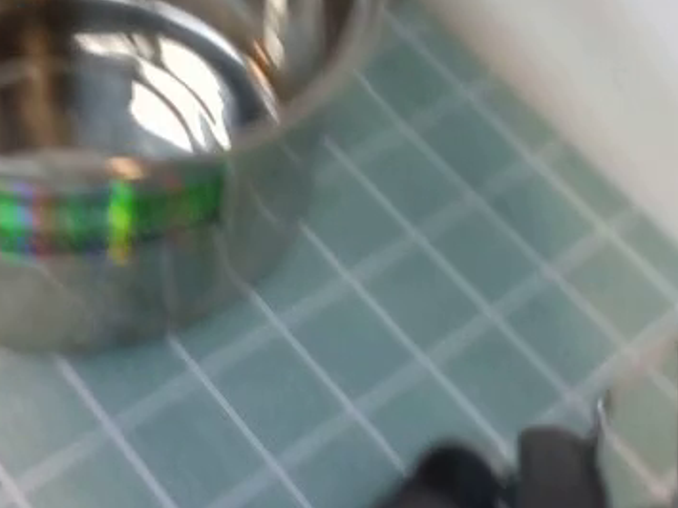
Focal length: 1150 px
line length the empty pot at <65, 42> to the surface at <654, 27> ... 258 millimeters
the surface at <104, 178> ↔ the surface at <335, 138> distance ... 194 millimeters
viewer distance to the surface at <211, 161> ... 353 millimeters
